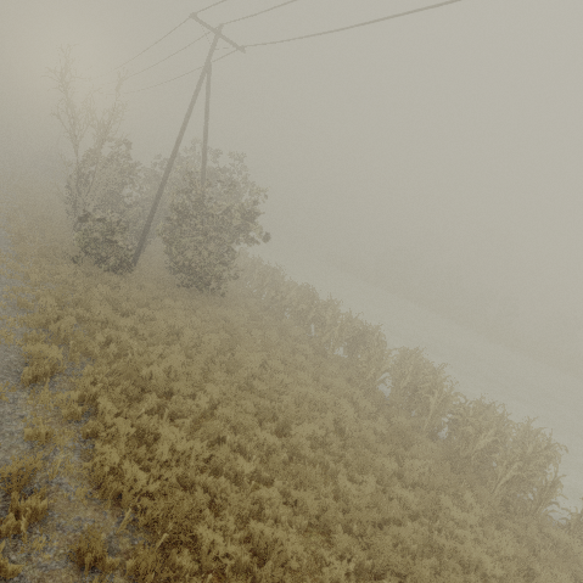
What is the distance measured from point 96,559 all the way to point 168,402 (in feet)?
13.4

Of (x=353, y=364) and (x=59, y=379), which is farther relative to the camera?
(x=353, y=364)

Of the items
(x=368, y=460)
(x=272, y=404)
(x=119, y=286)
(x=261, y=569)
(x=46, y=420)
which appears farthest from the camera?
(x=119, y=286)

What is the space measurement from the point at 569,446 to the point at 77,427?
20053mm

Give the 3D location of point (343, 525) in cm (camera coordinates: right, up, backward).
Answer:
(92, -433, -752)

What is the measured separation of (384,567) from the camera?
6958 millimetres

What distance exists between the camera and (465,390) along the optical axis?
21200 millimetres

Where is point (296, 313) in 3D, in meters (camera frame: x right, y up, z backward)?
(0.13, -1.06, -19.31)

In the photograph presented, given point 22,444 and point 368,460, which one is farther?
point 368,460

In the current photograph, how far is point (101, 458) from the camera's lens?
6054 millimetres

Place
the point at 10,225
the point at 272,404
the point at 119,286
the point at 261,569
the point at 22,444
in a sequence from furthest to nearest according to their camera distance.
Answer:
the point at 10,225
the point at 119,286
the point at 272,404
the point at 22,444
the point at 261,569

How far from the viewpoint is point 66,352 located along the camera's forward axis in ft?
31.0

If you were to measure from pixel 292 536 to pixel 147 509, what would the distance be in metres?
2.26

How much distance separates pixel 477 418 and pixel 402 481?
357cm

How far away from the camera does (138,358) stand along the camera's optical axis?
975 centimetres

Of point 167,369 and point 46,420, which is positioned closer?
point 46,420

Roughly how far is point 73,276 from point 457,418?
48.4ft

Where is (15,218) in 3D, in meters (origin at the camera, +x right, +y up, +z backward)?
(-14.75, 3.88, -19.19)

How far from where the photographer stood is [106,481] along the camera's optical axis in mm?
5946

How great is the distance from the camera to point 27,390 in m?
7.57

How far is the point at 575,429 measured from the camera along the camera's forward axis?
21333 mm

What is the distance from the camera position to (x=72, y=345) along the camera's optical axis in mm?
9586
